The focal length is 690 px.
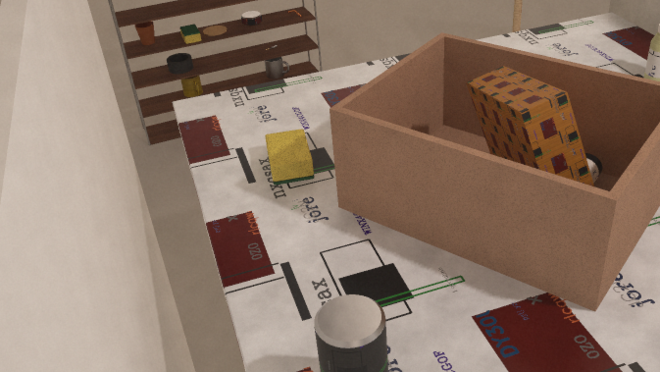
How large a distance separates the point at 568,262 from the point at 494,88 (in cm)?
26.8

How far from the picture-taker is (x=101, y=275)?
1.947 ft

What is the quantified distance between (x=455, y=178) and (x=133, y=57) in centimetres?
215.6

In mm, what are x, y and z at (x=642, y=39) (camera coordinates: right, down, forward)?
(671, -313, 1449)

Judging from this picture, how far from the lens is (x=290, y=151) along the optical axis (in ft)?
3.684

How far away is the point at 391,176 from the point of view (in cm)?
94.4

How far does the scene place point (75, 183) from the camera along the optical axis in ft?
1.886

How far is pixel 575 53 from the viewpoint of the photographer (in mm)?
1419

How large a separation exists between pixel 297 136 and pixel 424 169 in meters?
0.320

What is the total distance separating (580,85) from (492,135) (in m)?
0.152

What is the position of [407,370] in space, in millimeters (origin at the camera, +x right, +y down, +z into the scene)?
(89, 210, 790)

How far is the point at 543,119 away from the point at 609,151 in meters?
0.254

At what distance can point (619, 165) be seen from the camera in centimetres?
103.8

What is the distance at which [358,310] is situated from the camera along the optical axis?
721mm

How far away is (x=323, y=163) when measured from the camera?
45.49 inches

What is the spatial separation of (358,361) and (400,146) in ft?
1.029

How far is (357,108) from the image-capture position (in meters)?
0.988

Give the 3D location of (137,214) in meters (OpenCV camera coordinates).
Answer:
(-0.318, 0.047, 1.172)
